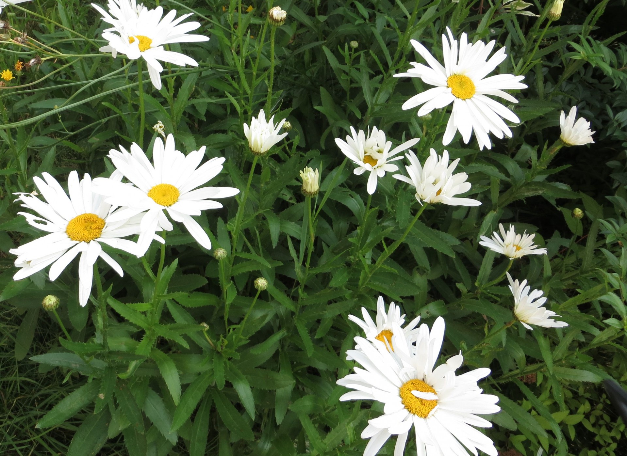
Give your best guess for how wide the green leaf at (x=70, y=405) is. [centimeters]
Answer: 1.6 centimeters.
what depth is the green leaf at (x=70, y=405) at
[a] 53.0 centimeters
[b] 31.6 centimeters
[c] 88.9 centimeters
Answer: a
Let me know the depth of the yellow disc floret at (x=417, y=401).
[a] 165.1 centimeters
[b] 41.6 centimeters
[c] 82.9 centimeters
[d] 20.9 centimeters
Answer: b
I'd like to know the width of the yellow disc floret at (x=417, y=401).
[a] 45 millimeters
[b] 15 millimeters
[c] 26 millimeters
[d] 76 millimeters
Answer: c
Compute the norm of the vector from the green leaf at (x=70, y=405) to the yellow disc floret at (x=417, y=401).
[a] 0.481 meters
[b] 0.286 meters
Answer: b
